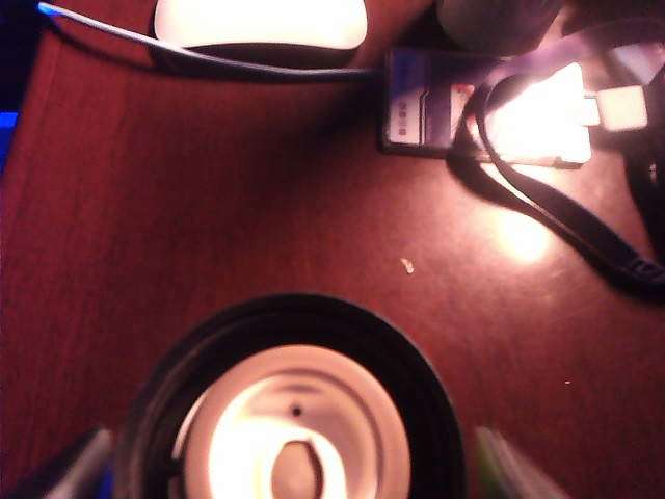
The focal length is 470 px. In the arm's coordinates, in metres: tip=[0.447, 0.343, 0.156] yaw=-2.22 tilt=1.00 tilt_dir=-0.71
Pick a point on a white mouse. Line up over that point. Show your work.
White mouse: at (200, 25)
Spot straight below the gripper: (294, 431)
Error right in the picture ~ -0.061 m
Error up in the picture ~ 0.203 m
Picture right, in the arm's axes = (cos(yaw), sin(yaw)) = (cos(-2.22), sin(-2.22)) = (-0.605, -0.797)
Picture up, in the arm's axes = (-sin(yaw), cos(yaw)) = (0.797, -0.605)
Move = error right * picture right + error up * picture up = -0.061 * (-0.605, -0.797) + 0.203 * (0.797, -0.605) = (0.199, -0.074) m
Target = tip + move = (0.447, 0.343) + (0.199, -0.074) = (0.646, 0.269) m
Distance to move = sqrt(0.199**2 + (-0.074)**2) = 0.212 m
Lined up to begin with (within 0.02 m)? 0.212 >= 0.02, so no
